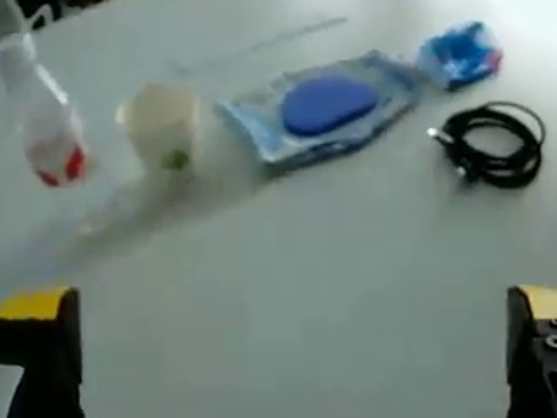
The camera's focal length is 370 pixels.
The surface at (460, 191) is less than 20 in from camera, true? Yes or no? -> yes
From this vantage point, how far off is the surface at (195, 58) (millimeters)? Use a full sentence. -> From the lens, the surface at (195, 58) is about 488 mm away.
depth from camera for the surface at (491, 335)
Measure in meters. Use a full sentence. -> The surface at (491, 335) sits 0.202 m from the camera.
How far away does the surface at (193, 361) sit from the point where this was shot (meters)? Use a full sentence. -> The distance between the lens and the surface at (193, 361) is 0.220 m.
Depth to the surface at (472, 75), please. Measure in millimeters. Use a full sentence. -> The estimated depth of the surface at (472, 75) from the camera is 374 mm.
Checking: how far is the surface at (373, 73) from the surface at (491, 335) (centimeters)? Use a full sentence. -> Measured point to point, the surface at (373, 73) and the surface at (491, 335) are 30.6 cm apart.
